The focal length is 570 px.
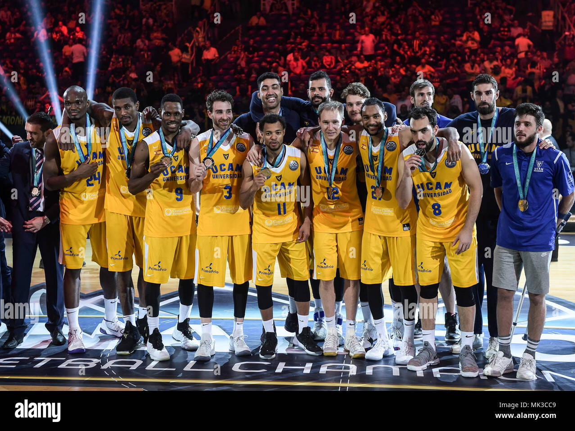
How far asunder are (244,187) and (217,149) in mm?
437

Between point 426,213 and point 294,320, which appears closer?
point 426,213

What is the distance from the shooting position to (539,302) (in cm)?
440

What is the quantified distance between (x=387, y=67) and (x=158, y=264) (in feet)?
30.7

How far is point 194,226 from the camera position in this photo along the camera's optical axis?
508 cm

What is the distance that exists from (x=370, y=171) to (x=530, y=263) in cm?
144

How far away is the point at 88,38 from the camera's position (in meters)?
14.1

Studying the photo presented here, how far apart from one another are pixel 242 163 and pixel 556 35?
11.0 metres

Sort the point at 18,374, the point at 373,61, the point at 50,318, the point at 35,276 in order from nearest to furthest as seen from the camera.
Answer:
the point at 18,374
the point at 50,318
the point at 35,276
the point at 373,61

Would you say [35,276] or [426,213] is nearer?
[426,213]

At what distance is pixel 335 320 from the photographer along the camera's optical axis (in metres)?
5.15

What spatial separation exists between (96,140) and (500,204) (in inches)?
139

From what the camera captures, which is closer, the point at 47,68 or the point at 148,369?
the point at 148,369

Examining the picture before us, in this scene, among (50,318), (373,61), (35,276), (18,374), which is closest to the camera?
(18,374)

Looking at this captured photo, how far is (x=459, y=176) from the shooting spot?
14.9 feet

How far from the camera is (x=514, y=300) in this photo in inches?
261

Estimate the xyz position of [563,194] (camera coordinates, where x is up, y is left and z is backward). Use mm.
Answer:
(162, -2089, -4351)

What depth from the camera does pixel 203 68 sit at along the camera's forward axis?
1352 cm

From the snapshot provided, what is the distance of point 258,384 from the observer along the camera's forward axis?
4292 mm

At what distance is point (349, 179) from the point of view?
196 inches

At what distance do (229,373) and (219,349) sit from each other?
0.64m

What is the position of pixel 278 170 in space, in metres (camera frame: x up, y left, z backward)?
(0.38, 0.08, -4.87)

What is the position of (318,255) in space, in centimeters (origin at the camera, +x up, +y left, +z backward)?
(-35, -27, -497)
